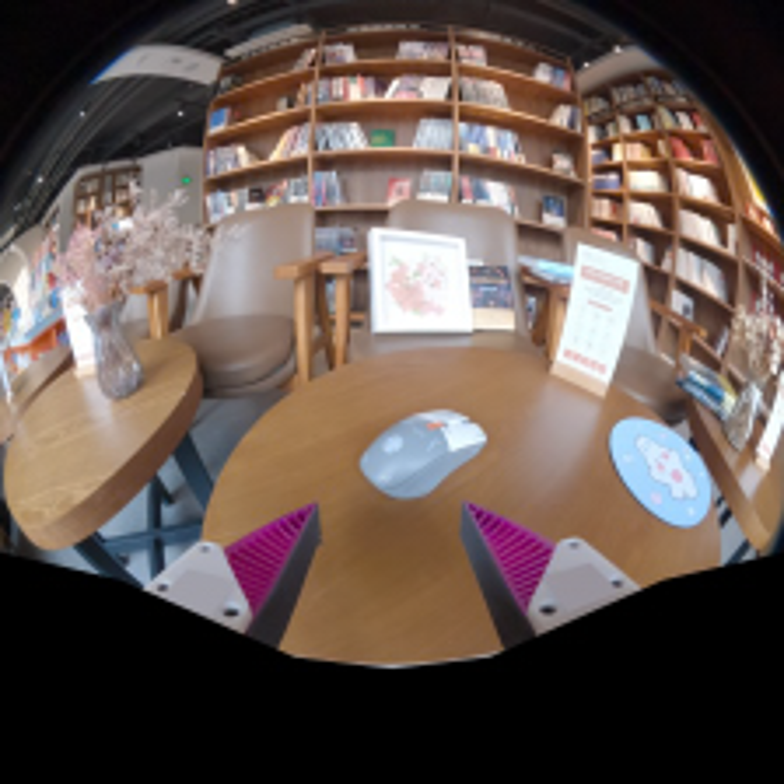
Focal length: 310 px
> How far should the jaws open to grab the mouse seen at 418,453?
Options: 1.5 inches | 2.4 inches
2.4 inches
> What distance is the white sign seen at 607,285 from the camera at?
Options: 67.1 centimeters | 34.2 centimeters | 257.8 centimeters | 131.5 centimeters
34.2 centimeters
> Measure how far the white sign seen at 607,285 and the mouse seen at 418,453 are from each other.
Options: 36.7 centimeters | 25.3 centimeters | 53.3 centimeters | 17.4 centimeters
36.7 centimeters
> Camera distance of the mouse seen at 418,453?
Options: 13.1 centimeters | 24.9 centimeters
24.9 centimeters
